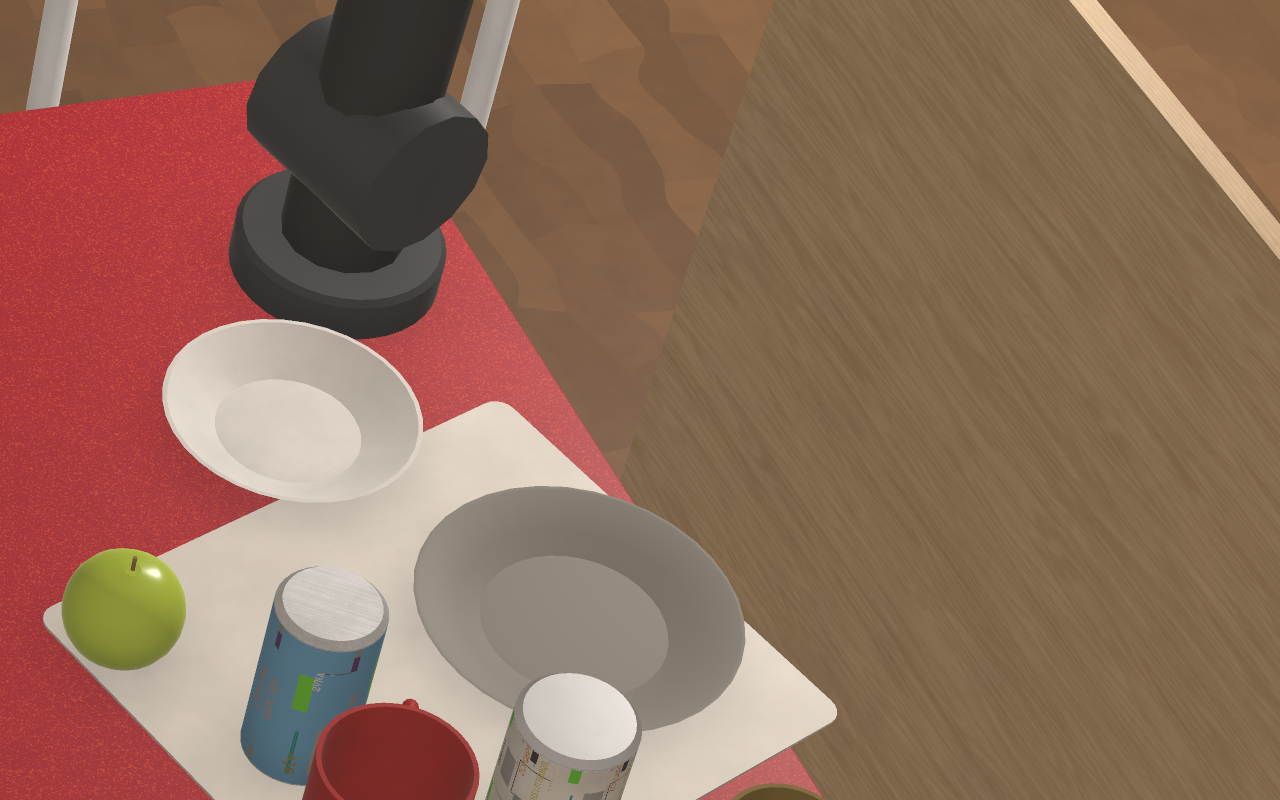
The mug seen at x=391, y=757 and the can seen at x=311, y=667: distance?
A) 0.2ft
B) 0.1ft
-> A
Along the viewing direction, how far away is the surface at x=253, y=249?
A) 9.1ft
B) 36.6ft
C) 18.2ft
-> A
Quick one: depth of the can seen at x=311, y=667?
A) 11.7ft
B) 5.3ft
C) 7.9ft
D) 3.6ft
-> C
From this vantage point, how far off is the plate seen at x=579, y=600?
A) 17.7ft
B) 8.7ft
-> B
